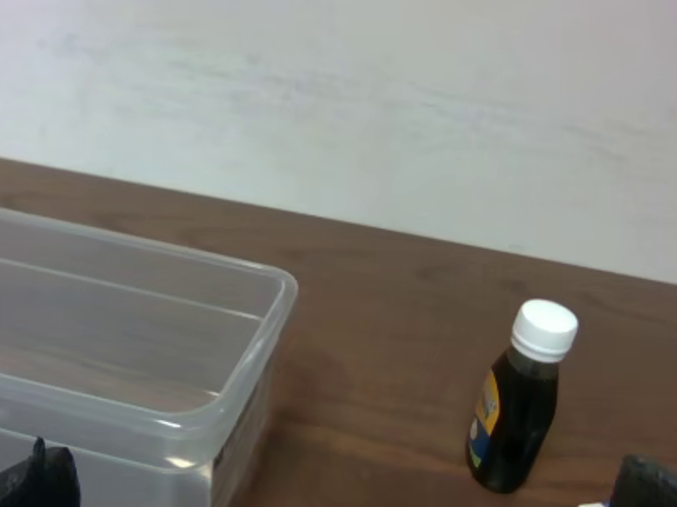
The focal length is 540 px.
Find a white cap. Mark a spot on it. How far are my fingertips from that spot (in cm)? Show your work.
Where the fingertips would meet: at (342, 496), depth ~ 9.5 cm
White cap: at (546, 324), depth ~ 27.0 cm
Ahead = object depth - fingertip depth = 27.0 - 9.5 = 17.5 cm
Right of the fingertips ~ 10.1 cm
Down from the fingertips ~ -2.2 cm
Total distance = sqrt(ahead**2 + right**2 + down**2) = sqrt(17.5**2 + 10.1**2 + (-2.2)**2) = 20.3 cm
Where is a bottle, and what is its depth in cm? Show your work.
Position in the image: (517, 402)
Opposite edges: (486, 383), (553, 407)
Span in the image = sqrt((553 - 486)**2 + (407 - 383)**2) = 71 px
True span ~ 3.7 cm
Distance from the camera = focal length * true span / span in the image = 540 * 3.7 / 71 = 28.1 cm
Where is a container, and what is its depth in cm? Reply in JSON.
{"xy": [17, 326], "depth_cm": 35.1}
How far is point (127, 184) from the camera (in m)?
0.644
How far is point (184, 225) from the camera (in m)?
0.577
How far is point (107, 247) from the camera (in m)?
0.303
